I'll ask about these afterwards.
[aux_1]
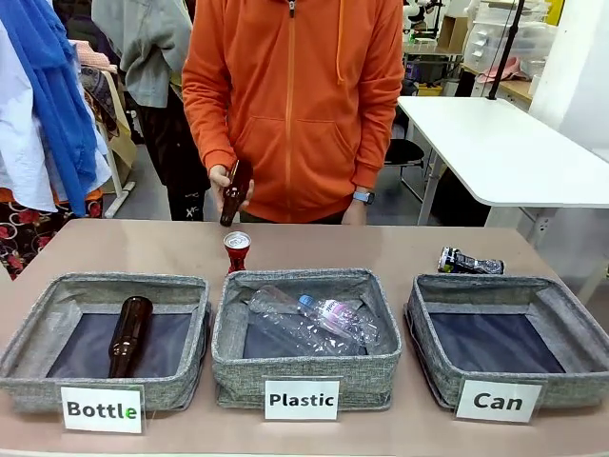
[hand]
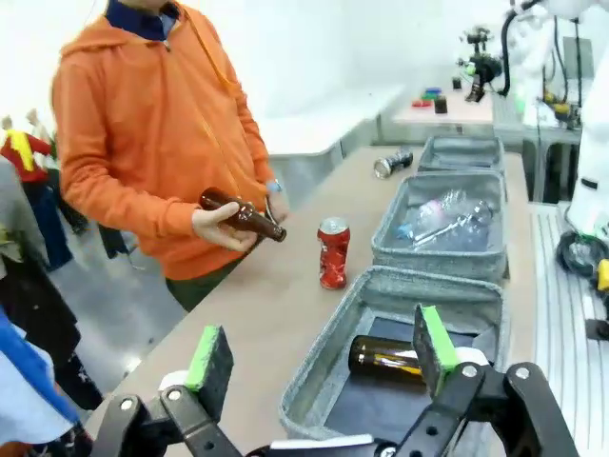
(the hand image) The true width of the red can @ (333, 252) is 1.8 in.
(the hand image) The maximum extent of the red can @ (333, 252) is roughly 5.1 in.
